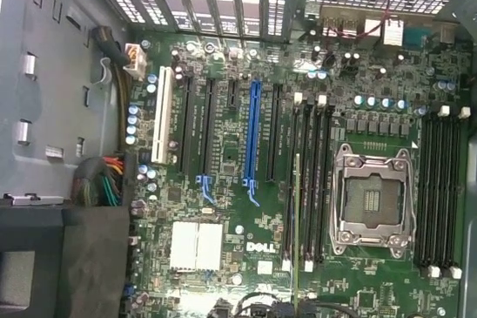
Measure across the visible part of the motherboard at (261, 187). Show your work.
Actual size ~ 30.7 cm
Edge pixels: (136, 182), (463, 196)
Size in pixels = sqrt((463 - 136)**2 + (196 - 182)**2) = 327 px
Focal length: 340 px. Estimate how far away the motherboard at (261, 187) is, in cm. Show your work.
Depth = focal length * actual size / size in pixels = 340 * 30.7 / 327 = 31.9 cm
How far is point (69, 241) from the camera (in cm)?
20.2
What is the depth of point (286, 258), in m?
0.316
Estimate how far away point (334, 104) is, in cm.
30.7
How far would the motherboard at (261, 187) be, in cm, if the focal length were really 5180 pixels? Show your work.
Depth = focal length * actual size / size in pixels = 5180 * 30.7 / 327 = 486.3 cm
